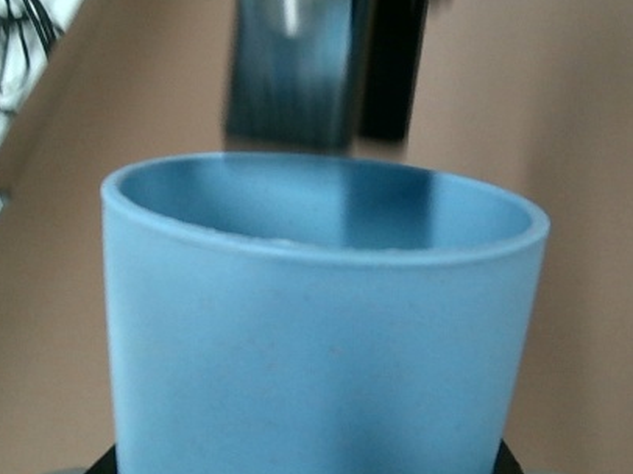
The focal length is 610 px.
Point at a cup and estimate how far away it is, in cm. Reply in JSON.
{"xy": [318, 314], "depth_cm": 8.4}
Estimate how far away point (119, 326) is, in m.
0.099
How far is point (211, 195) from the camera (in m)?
0.140
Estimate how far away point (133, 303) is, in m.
0.095
